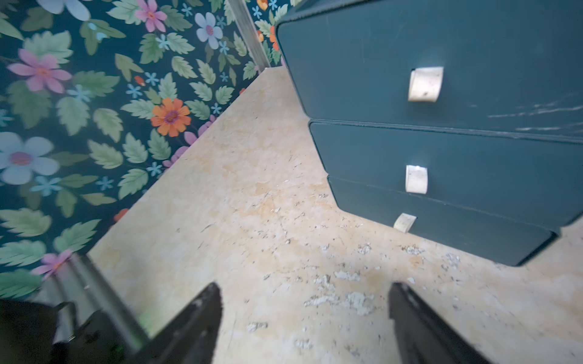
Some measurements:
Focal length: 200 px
Measured left/right from the fingertips, the small white tab handle near (424, 84) sits 0.063 m to the right.
Counting only the direction the gripper points, the small white tab handle near (424, 84) is ahead of the jaw tips by 0.052 m.
In the camera picture, the jaws need to travel toward the small white tab handle near (424, 84) by going up.
